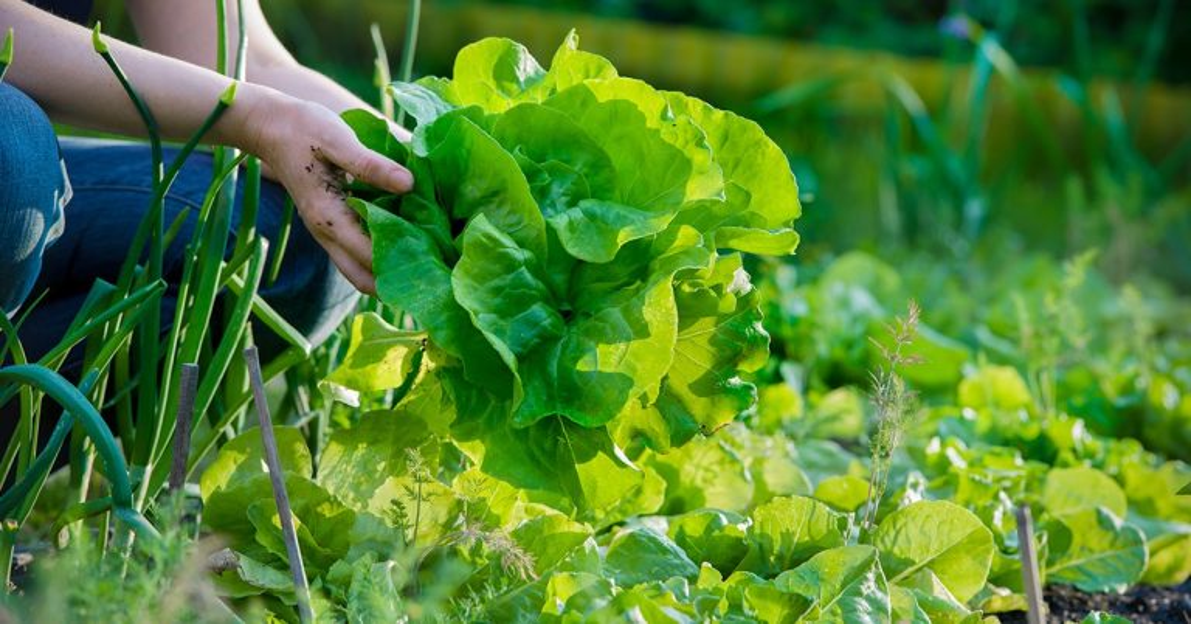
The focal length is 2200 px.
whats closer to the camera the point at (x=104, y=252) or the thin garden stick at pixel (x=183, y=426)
The thin garden stick at pixel (x=183, y=426)
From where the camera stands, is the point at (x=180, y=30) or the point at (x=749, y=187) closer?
The point at (x=749, y=187)
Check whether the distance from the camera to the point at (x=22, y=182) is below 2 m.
Yep
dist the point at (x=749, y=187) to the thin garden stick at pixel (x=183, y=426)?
0.47 m
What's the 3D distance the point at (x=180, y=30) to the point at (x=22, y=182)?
0.43 m
